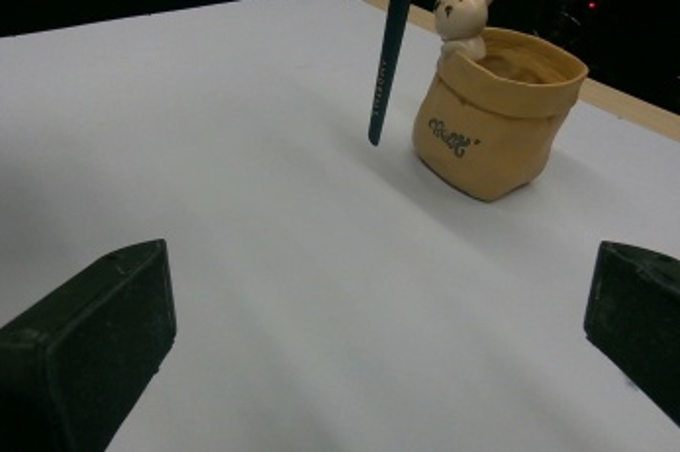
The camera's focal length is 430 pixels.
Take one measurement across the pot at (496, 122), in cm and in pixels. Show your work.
Real size ~ 9.9 cm
Edge pixels: (445, 180), (516, 32)
Size in the image = sqrt((516 - 445)**2 + (180 - 32)**2) = 164 px
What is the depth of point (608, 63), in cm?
166.3
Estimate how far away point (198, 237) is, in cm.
22.7
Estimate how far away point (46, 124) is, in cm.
29.8
